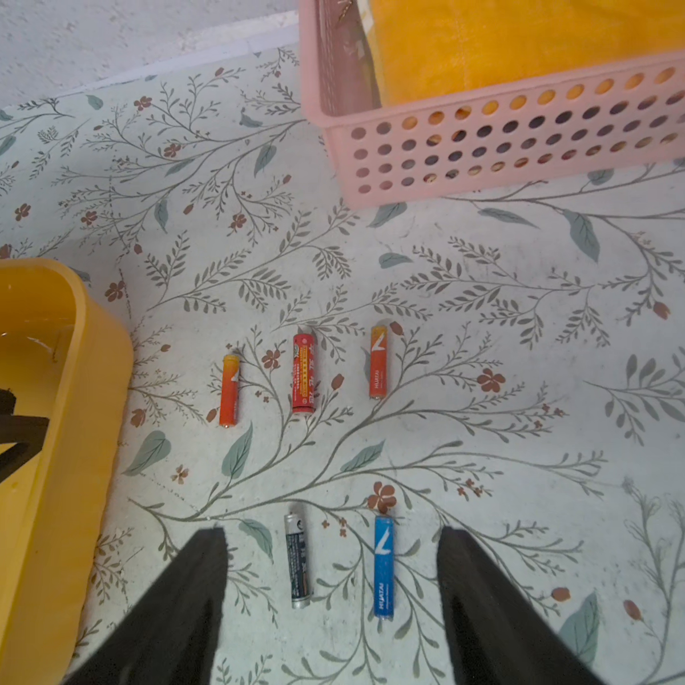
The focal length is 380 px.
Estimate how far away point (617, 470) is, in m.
0.20
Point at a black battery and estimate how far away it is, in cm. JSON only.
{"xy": [296, 560], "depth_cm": 20.7}
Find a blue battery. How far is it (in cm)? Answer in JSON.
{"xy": [382, 566], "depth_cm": 20.1}
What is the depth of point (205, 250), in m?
0.30
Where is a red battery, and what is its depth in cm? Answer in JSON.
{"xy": [305, 372], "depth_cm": 23.9}
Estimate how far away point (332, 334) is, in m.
0.26
